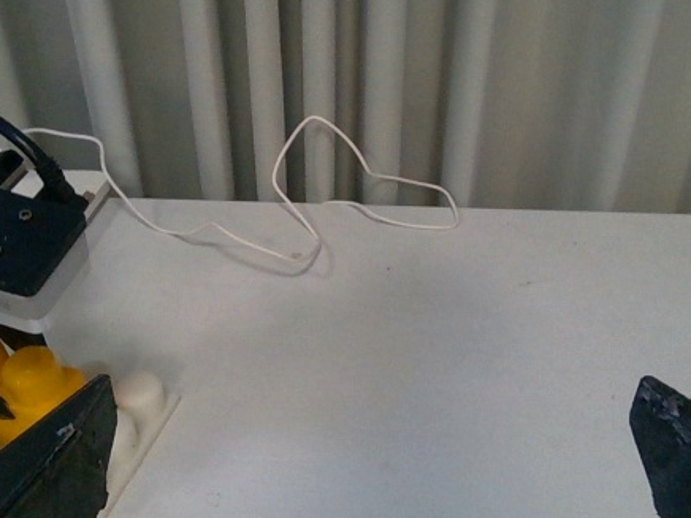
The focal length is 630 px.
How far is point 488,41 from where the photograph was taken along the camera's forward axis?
53.1cm

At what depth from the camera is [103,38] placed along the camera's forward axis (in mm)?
551

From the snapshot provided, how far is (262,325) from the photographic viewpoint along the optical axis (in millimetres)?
435

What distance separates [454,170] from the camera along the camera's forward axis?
59.4 centimetres

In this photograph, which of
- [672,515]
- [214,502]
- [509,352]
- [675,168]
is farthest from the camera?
[675,168]

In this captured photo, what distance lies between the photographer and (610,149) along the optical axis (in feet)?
1.91

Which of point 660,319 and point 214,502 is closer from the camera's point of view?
point 214,502

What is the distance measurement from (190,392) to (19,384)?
0.11 metres

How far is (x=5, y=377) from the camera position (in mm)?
300

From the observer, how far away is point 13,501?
70 millimetres

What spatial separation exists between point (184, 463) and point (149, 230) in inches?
10.37

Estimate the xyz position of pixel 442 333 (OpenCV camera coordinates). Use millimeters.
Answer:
(65, 50, 433)

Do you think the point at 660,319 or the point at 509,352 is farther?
the point at 660,319

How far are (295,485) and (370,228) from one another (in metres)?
0.27

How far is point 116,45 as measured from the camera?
1.839 feet

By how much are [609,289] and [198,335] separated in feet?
0.99

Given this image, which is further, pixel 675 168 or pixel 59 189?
pixel 675 168

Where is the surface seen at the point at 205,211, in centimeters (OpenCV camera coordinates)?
(-12.9, -4.4, 57.5)

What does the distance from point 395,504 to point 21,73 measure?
531mm

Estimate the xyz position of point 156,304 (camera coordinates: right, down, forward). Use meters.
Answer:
(-0.138, 0.033, 0.452)

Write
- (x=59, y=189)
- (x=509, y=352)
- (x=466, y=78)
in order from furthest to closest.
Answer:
(x=466, y=78) > (x=509, y=352) > (x=59, y=189)

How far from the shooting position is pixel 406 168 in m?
0.62

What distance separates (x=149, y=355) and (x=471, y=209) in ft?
1.05
